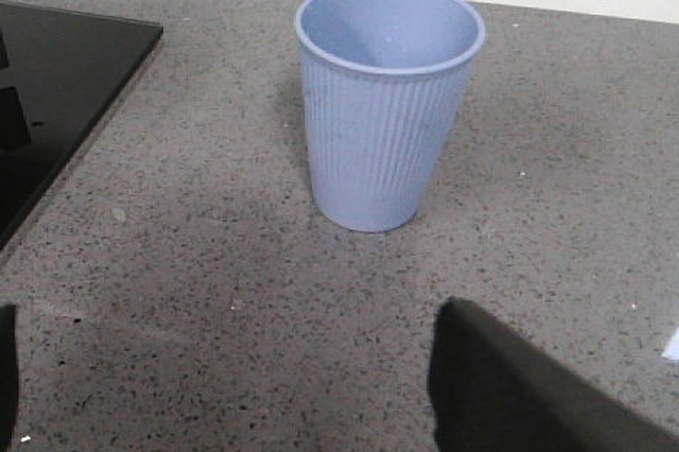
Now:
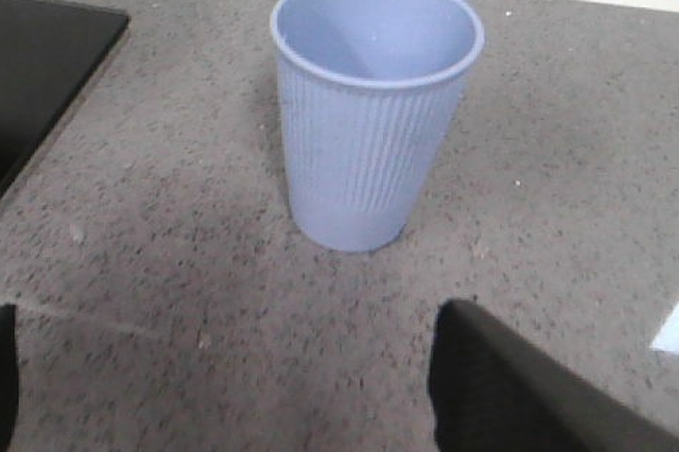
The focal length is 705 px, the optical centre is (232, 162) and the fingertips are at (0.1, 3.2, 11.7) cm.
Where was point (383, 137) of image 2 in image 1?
[396, 121]
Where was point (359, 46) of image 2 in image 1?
[374, 45]
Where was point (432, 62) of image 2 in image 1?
[440, 55]
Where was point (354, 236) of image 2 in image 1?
[371, 215]
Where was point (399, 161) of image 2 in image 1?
[410, 144]
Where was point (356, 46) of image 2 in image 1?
[371, 45]
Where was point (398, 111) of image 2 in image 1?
[408, 97]
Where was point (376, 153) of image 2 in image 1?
[389, 137]
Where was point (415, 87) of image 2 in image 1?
[424, 74]
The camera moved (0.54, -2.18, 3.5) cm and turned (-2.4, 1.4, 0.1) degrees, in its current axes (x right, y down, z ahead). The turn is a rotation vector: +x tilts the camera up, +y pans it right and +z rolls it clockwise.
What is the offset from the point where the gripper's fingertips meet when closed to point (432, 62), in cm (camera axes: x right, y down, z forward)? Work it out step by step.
Same point in image 1: (440, 55)
Lens distortion: small
With the camera's turn undone = (440, 55) rotated by (2.4, -1.4, -0.1) degrees = (423, 25)
Parallax in y = 25 - 62 = -37 px
Pixels from centre = 25 - 162 = -137 px
Depth = (focal length · move down - pixels from centre · move ahead) / parallax = (705 · (-2.18) - (-137) · 3.5) / (-37) = (-1536.9 - (-479.5)) / (-37) = -1057.4 / (-37) = 28.6 cm
Right of the camera = (x - centre x) · depth / focal length = (432 - 232) · 28.6 / 705 = 8.1 cm
Down from the camera = (y - centre y) · depth / focal length = (62 - 162) · 28.6 / 705 = -4.1 cm
Offset = (right, down, depth) - fingertips = (8.1, -4.1, 28.6) - (0.1, 3.2, 11.7) = (8.0, -7.3, 16.9) cm
Between the fingers? no
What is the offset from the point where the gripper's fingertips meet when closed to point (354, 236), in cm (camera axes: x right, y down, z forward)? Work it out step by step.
Same point in image 1: (371, 215)
Lens distortion: small
With the camera's turn undone = (371, 215) rotated by (2.4, -1.4, -0.1) degrees = (353, 185)
Parallax in y = 185 - 236 = -51 px
Pixels from centre = 185 - 162 = 23 px
Depth = (focal length · move down - pixels from centre · move ahead) / parallax = (705 · (-2.18) - 23 · 3.5) / (-51) = (-1536.9 - 80.5) / (-51) = -1617.4 / (-51) = 31.7 cm
Right of the camera = (x - centre x) · depth / focal length = (354 - 232) · 31.7 / 705 = 5.5 cm
Down from the camera = (y - centre y) · depth / focal length = (236 - 162) · 31.7 / 705 = 3.3 cm
Offset = (right, down, depth) - fingertips = (5.5, 3.3, 31.7) - (0.1, 3.2, 11.7) = (5.4, 0.1, 20.0) cm
Between the fingers? no
